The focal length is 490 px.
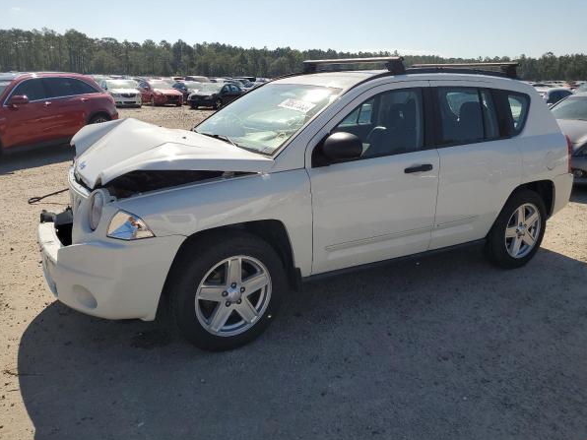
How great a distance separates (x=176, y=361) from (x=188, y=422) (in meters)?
0.61

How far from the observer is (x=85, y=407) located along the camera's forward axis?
9.10ft

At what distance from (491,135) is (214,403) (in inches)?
128

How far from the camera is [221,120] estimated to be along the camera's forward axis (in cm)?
434

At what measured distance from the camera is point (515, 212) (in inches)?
181

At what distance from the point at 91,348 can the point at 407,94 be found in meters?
3.03

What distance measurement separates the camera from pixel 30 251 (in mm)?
4988

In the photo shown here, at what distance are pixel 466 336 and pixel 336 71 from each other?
2.61 meters

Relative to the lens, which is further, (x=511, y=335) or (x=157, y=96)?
(x=157, y=96)

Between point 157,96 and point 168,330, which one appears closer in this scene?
point 168,330

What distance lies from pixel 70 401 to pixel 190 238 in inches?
45.3

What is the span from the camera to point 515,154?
14.5 ft

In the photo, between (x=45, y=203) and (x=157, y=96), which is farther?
(x=157, y=96)

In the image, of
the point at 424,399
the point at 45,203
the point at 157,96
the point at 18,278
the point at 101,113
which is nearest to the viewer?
the point at 424,399

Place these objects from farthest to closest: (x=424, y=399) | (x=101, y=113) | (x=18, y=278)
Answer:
(x=101, y=113), (x=18, y=278), (x=424, y=399)

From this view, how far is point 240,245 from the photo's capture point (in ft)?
10.4

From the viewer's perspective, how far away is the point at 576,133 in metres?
8.19

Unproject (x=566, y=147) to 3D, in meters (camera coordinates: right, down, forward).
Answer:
(2.71, -0.72, 4.82)

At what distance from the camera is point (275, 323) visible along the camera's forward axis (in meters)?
3.74

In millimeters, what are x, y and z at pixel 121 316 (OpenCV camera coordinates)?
(-1052, 591, 3008)

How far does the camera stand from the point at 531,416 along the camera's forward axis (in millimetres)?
2763

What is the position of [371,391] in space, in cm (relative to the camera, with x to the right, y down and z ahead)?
(47, 103, 296)

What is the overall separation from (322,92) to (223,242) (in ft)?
4.95
